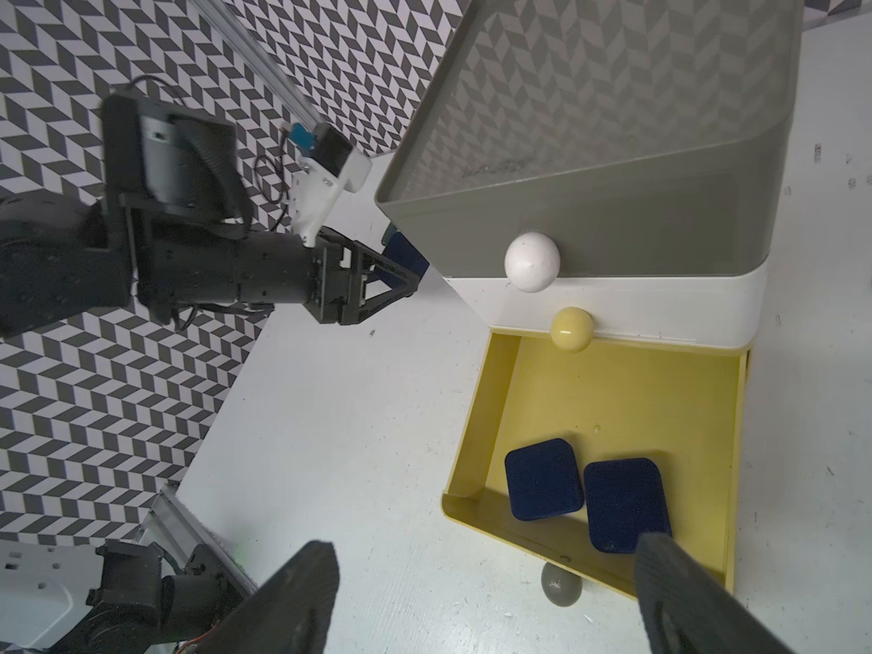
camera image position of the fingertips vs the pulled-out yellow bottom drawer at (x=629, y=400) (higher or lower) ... lower
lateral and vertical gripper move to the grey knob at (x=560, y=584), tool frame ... right 6.1cm / down 16.1cm
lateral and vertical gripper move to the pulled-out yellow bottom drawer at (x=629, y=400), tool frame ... right 13.1cm / down 8.7cm
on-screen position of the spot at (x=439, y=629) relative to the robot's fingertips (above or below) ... below
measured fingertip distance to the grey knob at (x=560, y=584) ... 19.6cm
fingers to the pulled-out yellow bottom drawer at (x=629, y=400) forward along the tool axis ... 19.0cm
